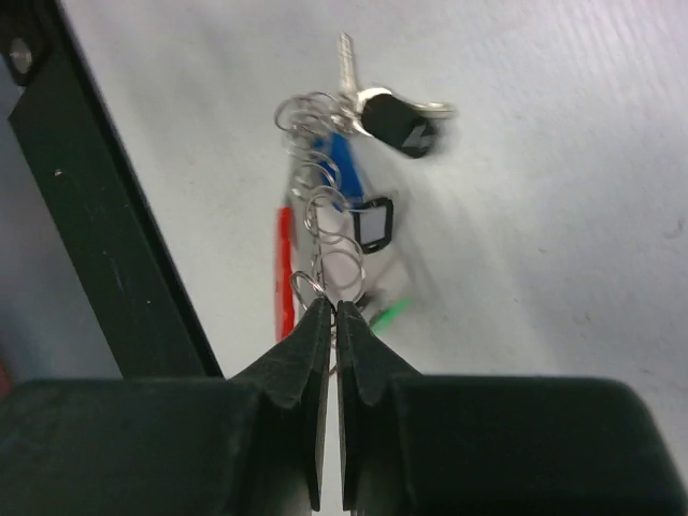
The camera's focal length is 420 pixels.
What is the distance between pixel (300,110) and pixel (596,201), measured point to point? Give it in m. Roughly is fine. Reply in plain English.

The Euclidean distance from pixel (300,110) to pixel (596,201) measures 0.17 metres.

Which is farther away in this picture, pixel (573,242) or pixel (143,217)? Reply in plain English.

From the camera's viewpoint, the farther of pixel (573,242) and pixel (143,217) is pixel (143,217).

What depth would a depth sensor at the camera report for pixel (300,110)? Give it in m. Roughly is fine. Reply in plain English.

From the lens, pixel (300,110) is about 0.25 metres away.

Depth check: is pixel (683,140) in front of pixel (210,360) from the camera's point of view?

yes

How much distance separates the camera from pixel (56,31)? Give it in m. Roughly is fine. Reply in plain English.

From where the picture was taken, pixel (56,31) is about 0.35 metres away.

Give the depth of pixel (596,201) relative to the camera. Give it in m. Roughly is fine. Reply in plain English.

From the lens, pixel (596,201) is about 0.19 metres away.

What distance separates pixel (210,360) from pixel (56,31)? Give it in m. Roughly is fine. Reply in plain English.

A straight line from pixel (210,360) to pixel (56,31) would be 0.31 metres long.

